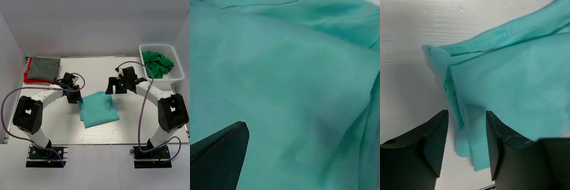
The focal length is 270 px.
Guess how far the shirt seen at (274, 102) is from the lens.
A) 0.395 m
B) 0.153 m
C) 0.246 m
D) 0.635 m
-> C
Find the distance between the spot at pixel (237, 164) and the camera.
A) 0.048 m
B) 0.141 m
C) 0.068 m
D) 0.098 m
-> B
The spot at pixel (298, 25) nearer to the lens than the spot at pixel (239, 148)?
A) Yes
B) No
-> B
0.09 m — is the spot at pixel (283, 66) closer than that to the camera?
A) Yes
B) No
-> B
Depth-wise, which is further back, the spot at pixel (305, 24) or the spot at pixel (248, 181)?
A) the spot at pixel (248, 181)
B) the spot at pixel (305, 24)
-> A
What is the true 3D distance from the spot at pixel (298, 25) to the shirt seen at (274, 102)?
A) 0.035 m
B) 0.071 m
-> B
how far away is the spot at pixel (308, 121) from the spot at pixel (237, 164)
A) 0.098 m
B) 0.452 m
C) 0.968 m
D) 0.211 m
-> A
